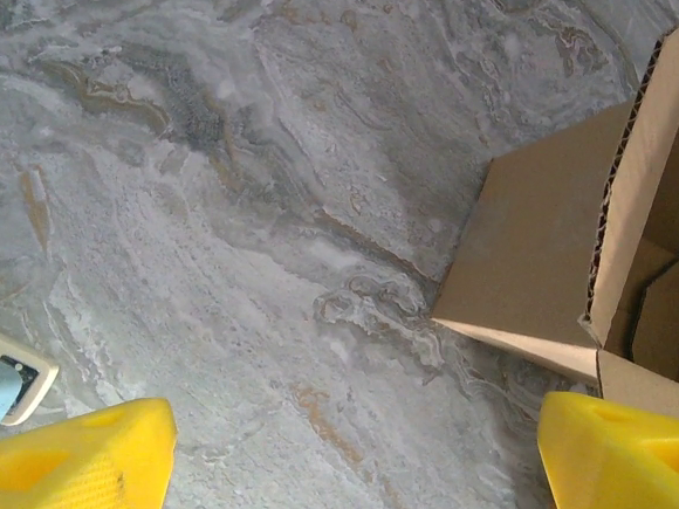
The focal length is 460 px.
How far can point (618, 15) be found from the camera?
40.9cm

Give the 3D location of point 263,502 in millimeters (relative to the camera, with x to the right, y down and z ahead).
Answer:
(-48, 159, 296)

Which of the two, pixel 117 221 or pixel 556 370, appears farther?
pixel 556 370

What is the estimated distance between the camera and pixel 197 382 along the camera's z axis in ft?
0.960

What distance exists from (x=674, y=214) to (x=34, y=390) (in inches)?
16.81

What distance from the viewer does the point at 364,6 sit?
346 mm

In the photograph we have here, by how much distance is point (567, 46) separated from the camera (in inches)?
15.40

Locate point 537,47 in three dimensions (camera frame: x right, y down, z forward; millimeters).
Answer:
(169, -177, 383)

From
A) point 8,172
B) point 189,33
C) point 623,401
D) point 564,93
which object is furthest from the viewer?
point 564,93

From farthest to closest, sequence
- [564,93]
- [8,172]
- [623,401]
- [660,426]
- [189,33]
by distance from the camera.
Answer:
[564,93], [189,33], [8,172], [623,401], [660,426]

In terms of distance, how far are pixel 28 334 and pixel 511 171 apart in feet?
1.061

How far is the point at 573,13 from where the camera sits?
0.397 metres

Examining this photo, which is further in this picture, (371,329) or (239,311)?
(371,329)

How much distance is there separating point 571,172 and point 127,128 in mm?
269

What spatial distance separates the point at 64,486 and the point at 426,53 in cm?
36.5

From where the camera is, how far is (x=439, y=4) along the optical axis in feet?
1.189

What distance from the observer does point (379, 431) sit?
12.55 inches

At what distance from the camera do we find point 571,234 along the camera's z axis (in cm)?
21.7

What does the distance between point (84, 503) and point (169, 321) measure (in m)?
0.238

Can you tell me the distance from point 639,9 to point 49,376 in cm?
55.9

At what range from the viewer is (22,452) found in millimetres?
71

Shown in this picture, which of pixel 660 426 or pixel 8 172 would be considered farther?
pixel 8 172

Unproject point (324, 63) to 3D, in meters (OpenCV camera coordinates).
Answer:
(-0.011, -0.140, 0.333)
